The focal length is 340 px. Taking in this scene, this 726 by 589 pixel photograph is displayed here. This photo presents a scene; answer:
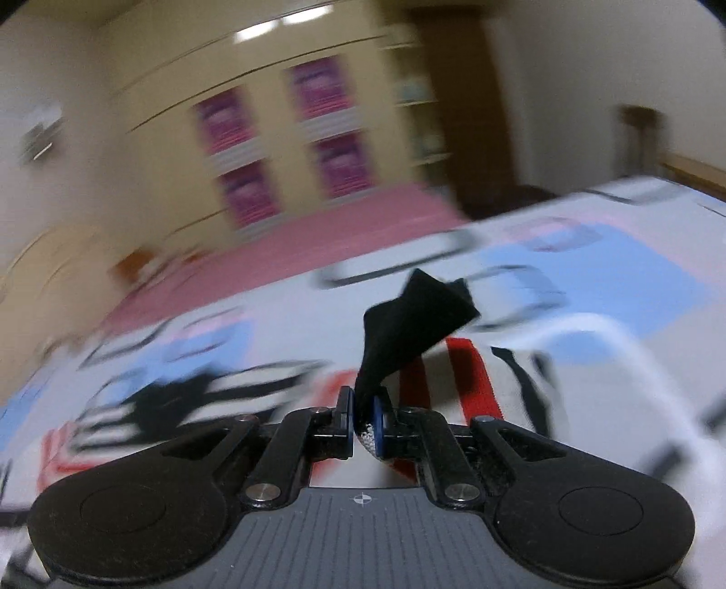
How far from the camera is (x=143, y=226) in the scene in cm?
193.7

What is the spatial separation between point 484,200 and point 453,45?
55.87 inches

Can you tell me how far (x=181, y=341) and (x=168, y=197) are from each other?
2237mm

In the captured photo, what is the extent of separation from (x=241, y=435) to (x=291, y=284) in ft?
1.557

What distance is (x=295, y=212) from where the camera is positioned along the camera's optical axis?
236.7cm

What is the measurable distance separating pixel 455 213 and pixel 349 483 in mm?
1308

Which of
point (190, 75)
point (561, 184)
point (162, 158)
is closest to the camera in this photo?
point (190, 75)

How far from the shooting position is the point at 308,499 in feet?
0.188

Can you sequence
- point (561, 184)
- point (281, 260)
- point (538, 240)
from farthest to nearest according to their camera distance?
point (561, 184), point (281, 260), point (538, 240)

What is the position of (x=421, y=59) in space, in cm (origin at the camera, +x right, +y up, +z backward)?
(44.1, 204.1, -216.7)

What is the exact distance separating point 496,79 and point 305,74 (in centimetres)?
166.6

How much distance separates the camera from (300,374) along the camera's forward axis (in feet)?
1.090

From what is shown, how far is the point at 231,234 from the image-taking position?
2370 millimetres

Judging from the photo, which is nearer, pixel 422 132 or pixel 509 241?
pixel 509 241

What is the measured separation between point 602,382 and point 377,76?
2.411 metres

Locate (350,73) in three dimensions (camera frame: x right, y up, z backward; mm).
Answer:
(-111, 1633, -1907)

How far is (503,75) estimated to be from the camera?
90.12 inches

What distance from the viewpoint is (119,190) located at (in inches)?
67.02

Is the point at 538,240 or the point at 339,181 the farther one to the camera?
the point at 339,181

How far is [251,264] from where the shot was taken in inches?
58.30

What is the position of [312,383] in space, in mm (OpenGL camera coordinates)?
(-51, -69, -317)

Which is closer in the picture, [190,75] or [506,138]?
[190,75]

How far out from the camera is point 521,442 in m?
0.077
